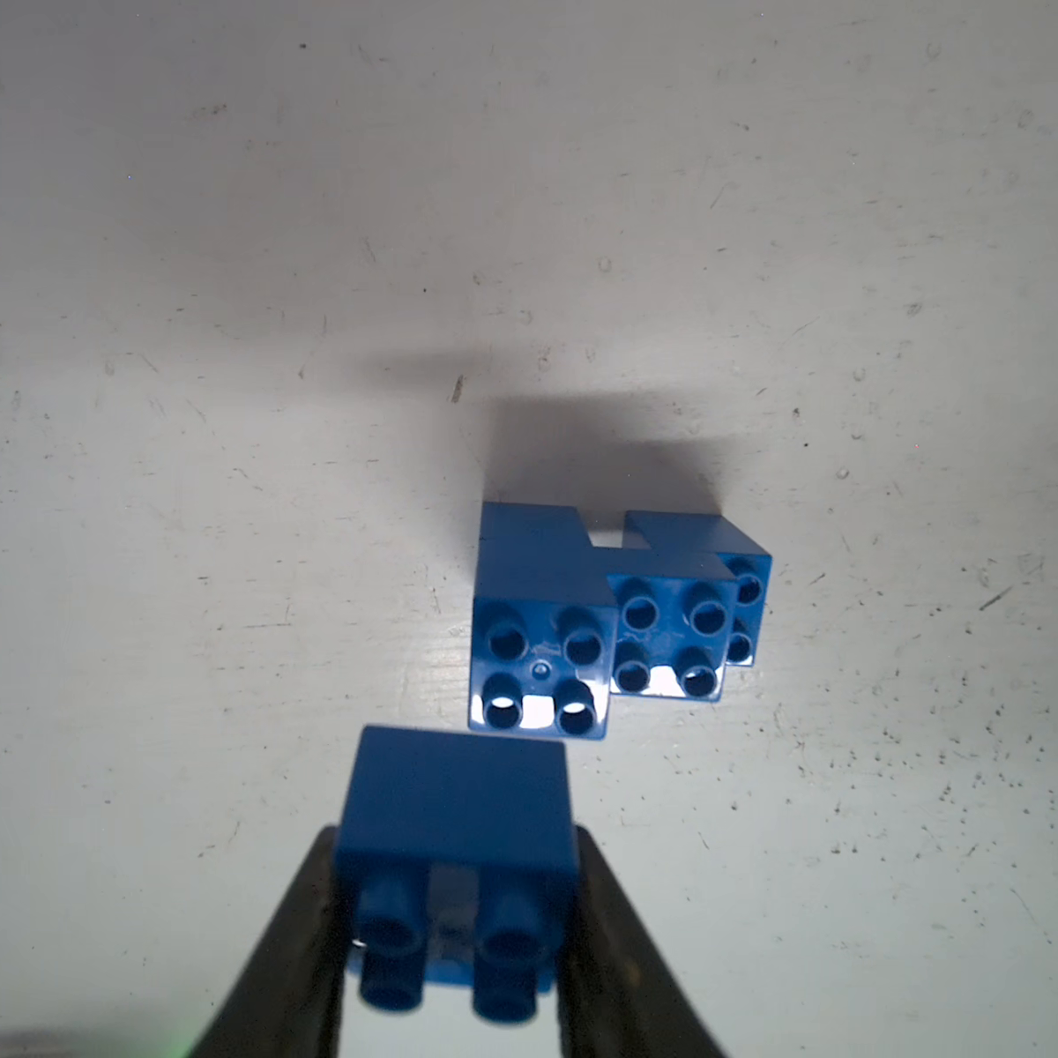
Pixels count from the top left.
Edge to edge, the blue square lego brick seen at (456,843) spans 3 cm.
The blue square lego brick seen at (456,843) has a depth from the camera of 8 cm.
